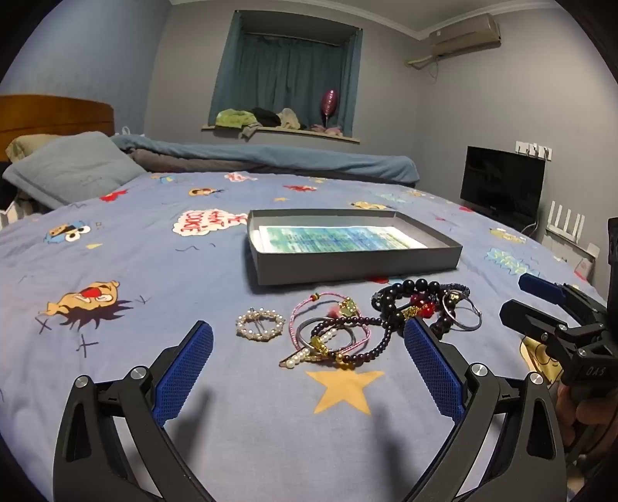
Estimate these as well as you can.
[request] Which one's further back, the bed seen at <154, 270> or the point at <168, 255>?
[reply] The point at <168, 255>
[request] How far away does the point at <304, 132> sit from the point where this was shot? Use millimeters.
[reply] Approx. 2154 millimeters
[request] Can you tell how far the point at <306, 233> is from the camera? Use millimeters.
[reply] Approx. 398 millimeters
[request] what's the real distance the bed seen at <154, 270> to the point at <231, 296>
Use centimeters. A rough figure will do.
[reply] Approx. 11 centimeters
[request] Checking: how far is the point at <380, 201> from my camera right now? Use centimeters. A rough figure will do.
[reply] Approx. 75 centimeters
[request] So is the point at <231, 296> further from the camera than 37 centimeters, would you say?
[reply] No
